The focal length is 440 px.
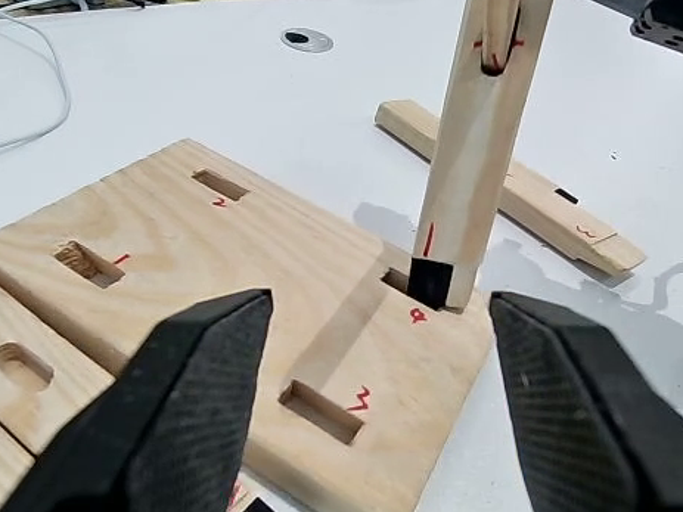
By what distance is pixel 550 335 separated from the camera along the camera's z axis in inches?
2.68

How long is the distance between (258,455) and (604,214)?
0.322 m

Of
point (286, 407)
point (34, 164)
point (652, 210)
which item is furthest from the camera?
point (652, 210)

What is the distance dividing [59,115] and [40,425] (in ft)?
0.793

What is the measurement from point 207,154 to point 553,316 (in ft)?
0.824

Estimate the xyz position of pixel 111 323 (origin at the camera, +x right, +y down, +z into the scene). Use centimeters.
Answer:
(-9.6, 2.9, 19.7)

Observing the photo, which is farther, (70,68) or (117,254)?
(70,68)

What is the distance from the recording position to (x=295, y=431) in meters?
0.176

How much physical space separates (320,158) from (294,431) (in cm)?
22.1

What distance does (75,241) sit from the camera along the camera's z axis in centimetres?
22.5

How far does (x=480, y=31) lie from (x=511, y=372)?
0.164 metres

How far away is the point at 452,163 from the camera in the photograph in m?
0.217

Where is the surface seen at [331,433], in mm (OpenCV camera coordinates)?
(-4, 74, 182)

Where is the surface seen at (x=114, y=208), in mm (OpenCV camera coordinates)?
(-115, -23, 243)

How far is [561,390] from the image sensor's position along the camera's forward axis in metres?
0.063

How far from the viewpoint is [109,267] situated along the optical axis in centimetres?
22.0

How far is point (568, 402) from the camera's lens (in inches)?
2.40

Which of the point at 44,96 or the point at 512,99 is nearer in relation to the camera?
the point at 512,99

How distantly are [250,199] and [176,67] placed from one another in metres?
0.207

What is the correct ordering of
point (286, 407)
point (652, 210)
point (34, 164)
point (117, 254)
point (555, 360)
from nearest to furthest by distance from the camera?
point (555, 360) < point (286, 407) < point (117, 254) < point (34, 164) < point (652, 210)

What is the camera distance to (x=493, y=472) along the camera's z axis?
0.192m

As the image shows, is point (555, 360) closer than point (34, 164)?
Yes

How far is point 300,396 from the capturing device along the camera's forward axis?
0.191 meters
